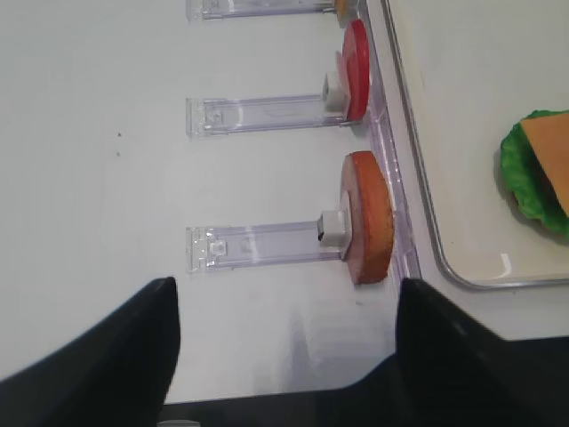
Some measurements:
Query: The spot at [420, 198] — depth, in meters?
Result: 0.374
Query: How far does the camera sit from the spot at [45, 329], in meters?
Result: 0.332
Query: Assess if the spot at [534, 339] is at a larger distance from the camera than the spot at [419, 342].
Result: Yes
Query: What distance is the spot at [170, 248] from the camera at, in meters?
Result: 0.357
